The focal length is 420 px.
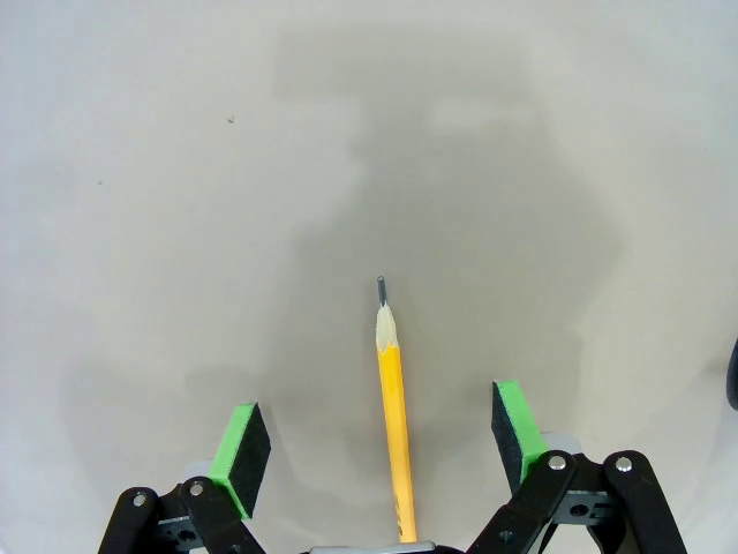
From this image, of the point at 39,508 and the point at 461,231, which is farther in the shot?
the point at 39,508

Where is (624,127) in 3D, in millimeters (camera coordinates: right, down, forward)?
(86, -55, 118)

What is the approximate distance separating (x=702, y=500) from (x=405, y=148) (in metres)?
0.276

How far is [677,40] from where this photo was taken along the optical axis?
10.4cm

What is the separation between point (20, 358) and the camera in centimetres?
15.9

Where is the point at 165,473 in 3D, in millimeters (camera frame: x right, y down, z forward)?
(-102, 92, 176)

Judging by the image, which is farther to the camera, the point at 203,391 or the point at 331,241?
the point at 203,391

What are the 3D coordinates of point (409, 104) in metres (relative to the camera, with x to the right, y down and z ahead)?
(0.012, -0.056, 0.120)

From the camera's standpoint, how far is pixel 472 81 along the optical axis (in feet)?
0.382

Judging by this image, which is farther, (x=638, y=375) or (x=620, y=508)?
(x=638, y=375)

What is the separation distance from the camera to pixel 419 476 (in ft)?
0.555

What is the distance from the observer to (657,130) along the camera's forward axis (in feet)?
0.383

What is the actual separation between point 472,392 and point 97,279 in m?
0.154

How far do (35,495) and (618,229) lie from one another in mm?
373

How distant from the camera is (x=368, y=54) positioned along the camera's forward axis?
0.115 meters

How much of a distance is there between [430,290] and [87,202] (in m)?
0.133

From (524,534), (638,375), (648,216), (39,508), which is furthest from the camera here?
(39,508)

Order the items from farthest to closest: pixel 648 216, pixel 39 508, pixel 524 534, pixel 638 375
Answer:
pixel 39 508
pixel 638 375
pixel 648 216
pixel 524 534

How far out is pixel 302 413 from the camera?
15.9cm

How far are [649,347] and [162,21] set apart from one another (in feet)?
0.729

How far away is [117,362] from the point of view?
0.510ft

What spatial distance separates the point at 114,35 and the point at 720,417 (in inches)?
12.71

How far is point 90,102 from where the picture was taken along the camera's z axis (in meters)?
0.119
